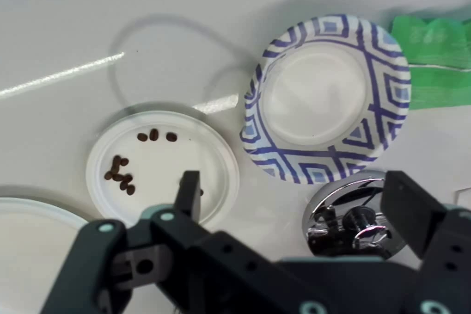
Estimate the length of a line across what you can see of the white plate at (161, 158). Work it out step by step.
Actual span: about 14.6 cm
Edges: (87, 167), (238, 169)
Span in the image = sqrt((238 - 87)^2 + (169 - 167)^2) = 151 px
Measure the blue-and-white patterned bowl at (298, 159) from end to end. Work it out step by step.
Actual span: about 14.6 cm
Edges: (292, 181), (362, 19)
Span in the image = sqrt((362 - 292)^2 + (181 - 19)^2) = 176 px
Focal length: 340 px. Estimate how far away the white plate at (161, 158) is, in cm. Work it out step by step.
Depth = focal length * actual span / span in the image = 340 * 14.6 / 151 = 32.9 cm
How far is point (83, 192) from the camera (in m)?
0.350
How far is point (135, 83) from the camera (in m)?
0.302
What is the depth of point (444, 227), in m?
0.108
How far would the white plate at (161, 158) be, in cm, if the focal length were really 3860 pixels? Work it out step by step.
Depth = focal length * actual span / span in the image = 3860 * 14.6 / 151 = 373.2 cm
